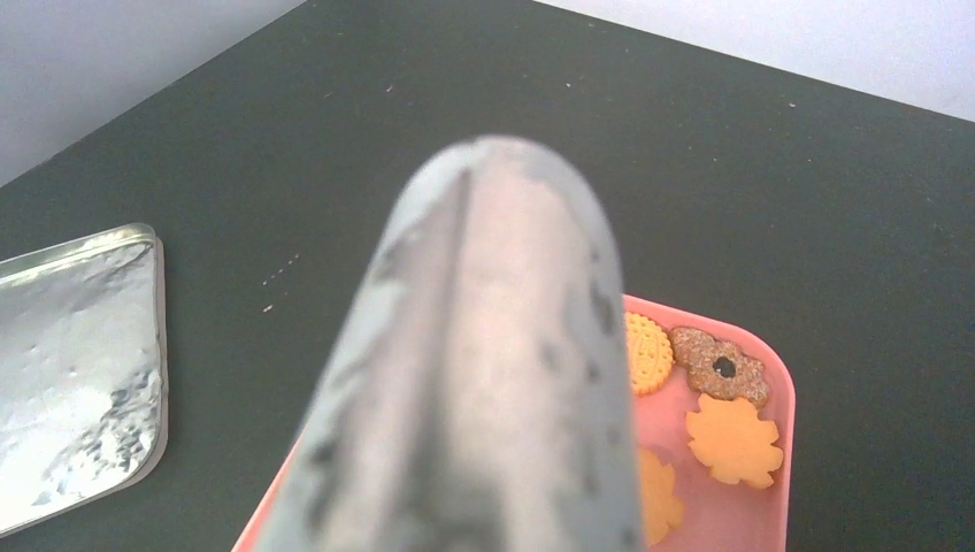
Side to side, the width of the orange cookie near <647, 344> is about 2.2 centimetres.
The actual length of the orange cookie near <647, 344> is close to 3.9 centimetres.
The orange cookie near <647, 344> appears at a camera distance of 26.0 centimetres.
The camera is separated from the pink tray near <736, 516> by 21.8 centimetres.
The z-distance from the camera to the dark brown cookie near <722, 370> is 25.2 centimetres.
